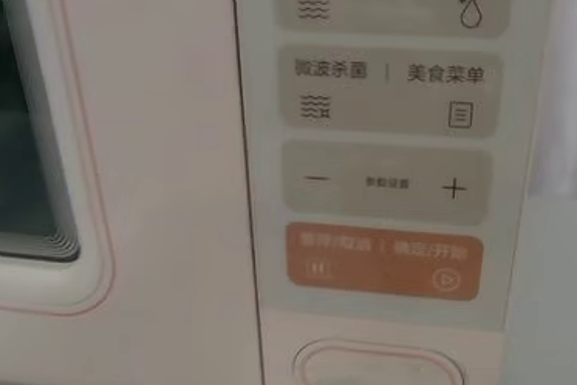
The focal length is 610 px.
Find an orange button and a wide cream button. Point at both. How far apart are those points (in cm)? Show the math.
Orange button: pixel (390, 263), depth ≈ 18.2 cm
Wide cream button: pixel (379, 376), depth ≈ 20.4 cm
Gap in the image plane ≈ 4.0 cm
Depth gap = 20.4 − 18.2 = 2.2 cm
Distance = √(gap in the image plane² + depth gap²) = √(4.0² + 2.2²) = 4.6 cm
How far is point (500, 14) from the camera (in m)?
0.145
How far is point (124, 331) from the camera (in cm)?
21.5
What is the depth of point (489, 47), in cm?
14.8
